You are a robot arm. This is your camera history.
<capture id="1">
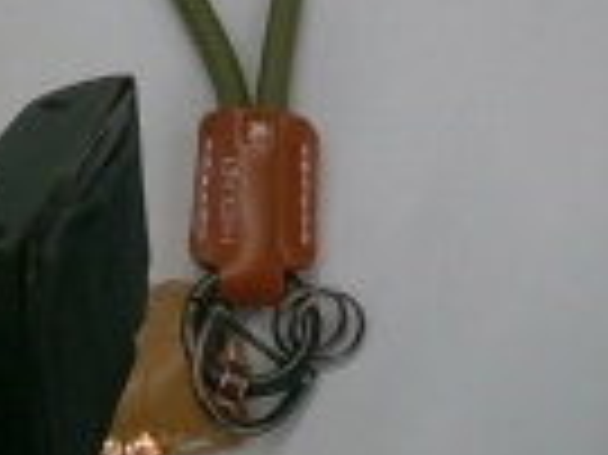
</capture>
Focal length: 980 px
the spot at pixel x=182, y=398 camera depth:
7.6 inches
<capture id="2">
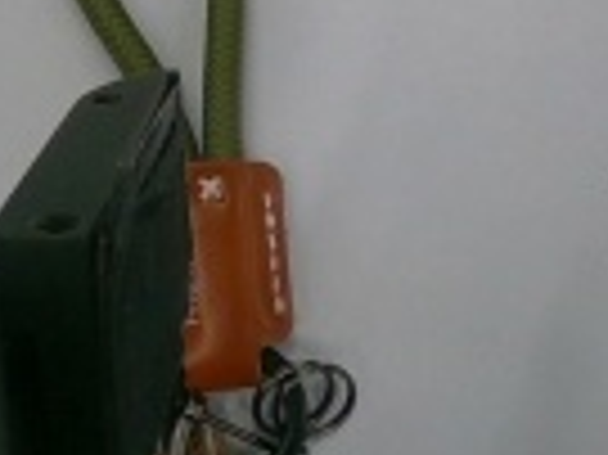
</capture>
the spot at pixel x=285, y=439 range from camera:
7.1 inches
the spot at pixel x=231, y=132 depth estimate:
7.2 inches
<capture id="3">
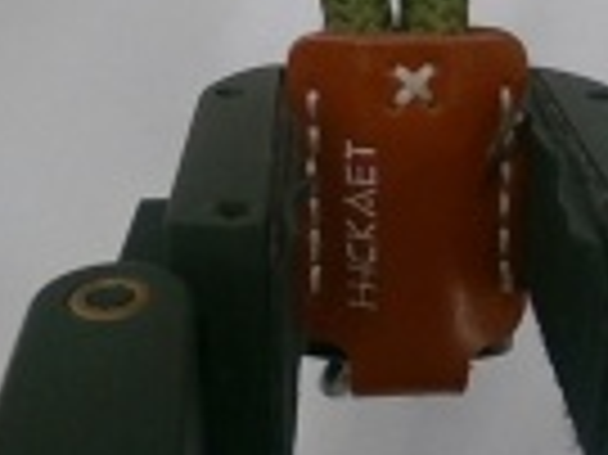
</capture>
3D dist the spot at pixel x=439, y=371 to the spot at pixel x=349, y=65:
1.3 inches
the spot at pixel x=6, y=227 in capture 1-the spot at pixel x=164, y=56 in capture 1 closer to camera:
The spot at pixel x=6, y=227 in capture 1
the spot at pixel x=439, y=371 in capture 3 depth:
3.9 inches
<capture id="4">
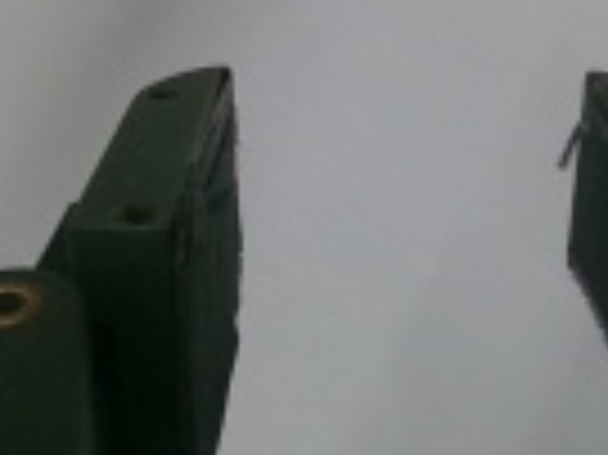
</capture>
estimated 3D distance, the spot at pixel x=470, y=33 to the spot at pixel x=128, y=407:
7.4 inches
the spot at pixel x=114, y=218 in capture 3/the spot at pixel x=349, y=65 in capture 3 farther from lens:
The spot at pixel x=114, y=218 in capture 3
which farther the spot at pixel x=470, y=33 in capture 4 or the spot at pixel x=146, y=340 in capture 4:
The spot at pixel x=470, y=33 in capture 4
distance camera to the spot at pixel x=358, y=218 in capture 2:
7.4 inches
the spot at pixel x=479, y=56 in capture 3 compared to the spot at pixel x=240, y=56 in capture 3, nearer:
The spot at pixel x=479, y=56 in capture 3
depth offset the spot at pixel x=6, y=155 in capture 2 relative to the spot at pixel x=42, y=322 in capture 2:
4.1 inches
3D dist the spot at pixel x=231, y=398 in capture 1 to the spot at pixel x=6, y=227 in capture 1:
4.7 inches
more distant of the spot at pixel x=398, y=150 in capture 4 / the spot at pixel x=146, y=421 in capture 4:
The spot at pixel x=398, y=150 in capture 4
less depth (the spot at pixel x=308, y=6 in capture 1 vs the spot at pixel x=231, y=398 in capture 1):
The spot at pixel x=231, y=398 in capture 1
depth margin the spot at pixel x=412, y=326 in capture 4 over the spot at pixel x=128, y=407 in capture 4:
6.2 inches
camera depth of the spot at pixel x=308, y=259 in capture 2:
7.4 inches
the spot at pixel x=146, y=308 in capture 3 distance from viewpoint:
3.0 inches
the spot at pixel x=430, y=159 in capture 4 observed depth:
9.7 inches
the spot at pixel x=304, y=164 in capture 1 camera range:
8.1 inches
